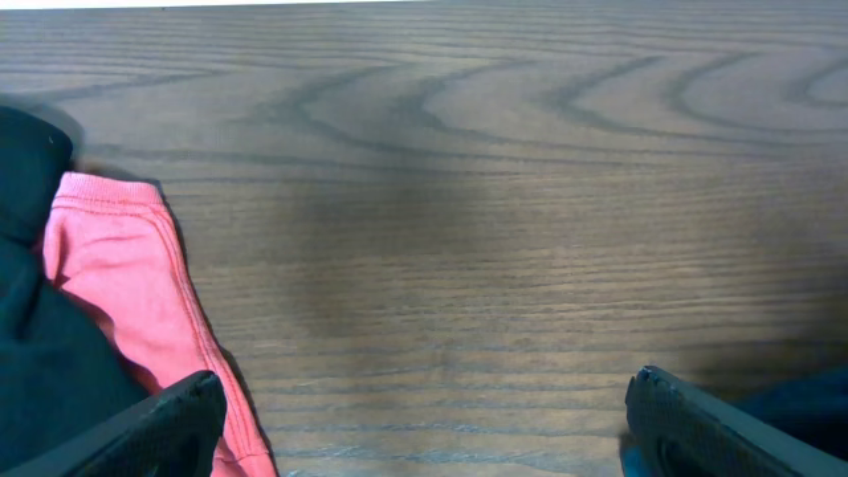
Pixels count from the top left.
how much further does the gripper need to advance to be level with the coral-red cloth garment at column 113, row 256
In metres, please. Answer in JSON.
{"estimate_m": 0.146}
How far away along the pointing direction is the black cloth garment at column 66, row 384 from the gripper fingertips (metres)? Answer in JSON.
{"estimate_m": 0.090}
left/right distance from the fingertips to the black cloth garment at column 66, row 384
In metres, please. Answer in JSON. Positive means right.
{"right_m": -0.183}
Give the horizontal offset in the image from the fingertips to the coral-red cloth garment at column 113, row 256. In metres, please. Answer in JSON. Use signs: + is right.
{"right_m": -0.182}
